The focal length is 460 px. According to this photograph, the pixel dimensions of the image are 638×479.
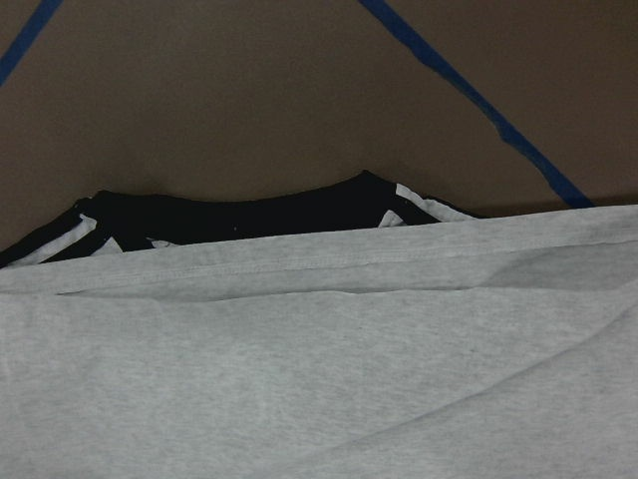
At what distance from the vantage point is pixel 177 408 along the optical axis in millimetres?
307

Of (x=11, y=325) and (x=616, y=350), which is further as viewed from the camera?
(x=11, y=325)

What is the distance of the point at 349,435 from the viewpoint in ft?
0.990

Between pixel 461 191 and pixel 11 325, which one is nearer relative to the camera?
pixel 461 191

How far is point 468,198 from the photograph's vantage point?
0.278m

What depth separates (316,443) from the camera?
304 millimetres

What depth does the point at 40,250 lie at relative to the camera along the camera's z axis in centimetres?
29.8

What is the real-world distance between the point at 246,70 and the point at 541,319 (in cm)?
23.3

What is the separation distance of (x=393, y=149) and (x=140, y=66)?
6.35 inches

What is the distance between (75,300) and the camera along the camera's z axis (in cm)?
30.2

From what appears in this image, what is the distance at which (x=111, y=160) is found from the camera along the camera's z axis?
0.945ft

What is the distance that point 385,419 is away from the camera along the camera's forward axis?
298 mm

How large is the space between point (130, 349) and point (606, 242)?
0.304 metres

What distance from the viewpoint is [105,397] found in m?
0.307

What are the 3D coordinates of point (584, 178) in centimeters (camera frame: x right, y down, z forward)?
(15.6, -3.5, 27.1)

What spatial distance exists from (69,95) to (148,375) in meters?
0.185

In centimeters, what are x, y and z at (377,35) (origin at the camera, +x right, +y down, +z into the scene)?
(3.3, -11.8, 26.8)

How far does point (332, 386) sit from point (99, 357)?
15.5 centimetres

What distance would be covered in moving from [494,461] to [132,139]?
1.010 feet

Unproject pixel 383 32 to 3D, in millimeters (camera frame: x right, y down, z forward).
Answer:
(37, -119, 268)

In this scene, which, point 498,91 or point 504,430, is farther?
point 504,430
